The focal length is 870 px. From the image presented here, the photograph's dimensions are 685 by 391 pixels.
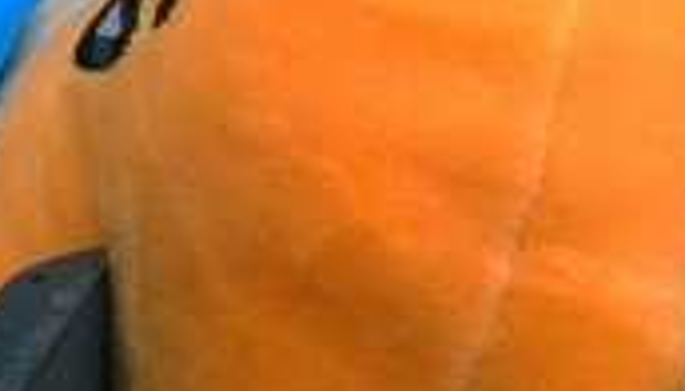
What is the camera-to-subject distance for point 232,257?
73mm

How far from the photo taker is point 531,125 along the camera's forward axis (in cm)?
7.1

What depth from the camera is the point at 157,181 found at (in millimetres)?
79

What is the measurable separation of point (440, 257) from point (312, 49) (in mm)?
20

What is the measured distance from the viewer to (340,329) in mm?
71

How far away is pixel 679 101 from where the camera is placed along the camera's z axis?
7.7 cm

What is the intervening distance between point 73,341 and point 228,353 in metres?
0.01

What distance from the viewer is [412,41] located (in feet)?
0.24

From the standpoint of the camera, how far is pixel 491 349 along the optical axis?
2.76 inches

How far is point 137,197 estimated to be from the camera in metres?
0.08

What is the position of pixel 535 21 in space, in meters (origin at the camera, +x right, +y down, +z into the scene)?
(0.016, -0.014, 0.073)

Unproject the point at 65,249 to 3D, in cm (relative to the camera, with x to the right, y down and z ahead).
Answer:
(-2.9, 0.6, 8.9)

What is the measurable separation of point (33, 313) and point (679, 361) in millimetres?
56

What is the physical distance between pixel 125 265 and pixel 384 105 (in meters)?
0.03

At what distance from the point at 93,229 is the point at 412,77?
0.121ft

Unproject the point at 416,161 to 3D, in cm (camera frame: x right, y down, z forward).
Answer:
(0.6, -0.3, 7.0)

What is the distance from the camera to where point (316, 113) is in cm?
7.1

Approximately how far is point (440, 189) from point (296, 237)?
0.01 meters
